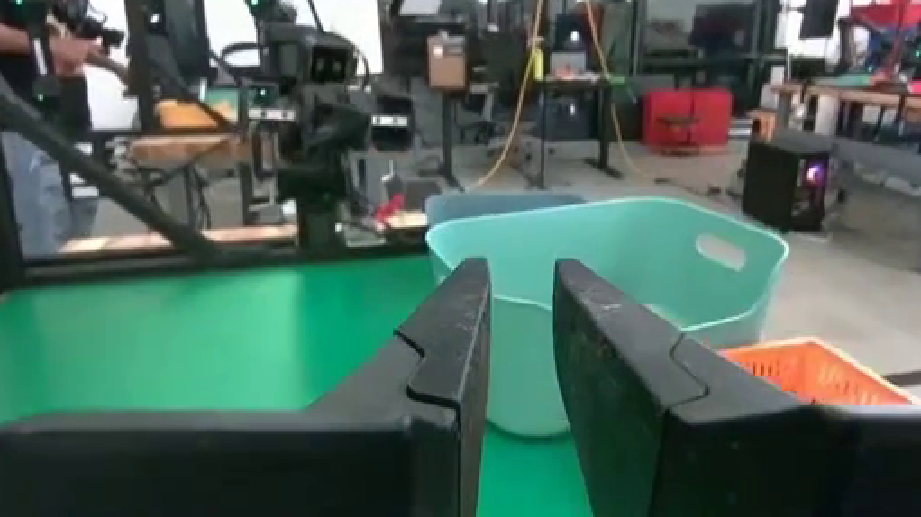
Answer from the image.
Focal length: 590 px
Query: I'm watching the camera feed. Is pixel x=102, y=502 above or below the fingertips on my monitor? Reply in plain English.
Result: In the camera image, pixel x=102, y=502 is below the fingertips.
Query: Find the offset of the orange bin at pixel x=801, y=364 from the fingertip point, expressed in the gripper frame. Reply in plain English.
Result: About 23.4 cm right, 22.0 cm down and 27.0 cm forward.
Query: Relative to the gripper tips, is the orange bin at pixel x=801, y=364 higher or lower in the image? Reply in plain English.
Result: The orange bin at pixel x=801, y=364 is lower in the image.
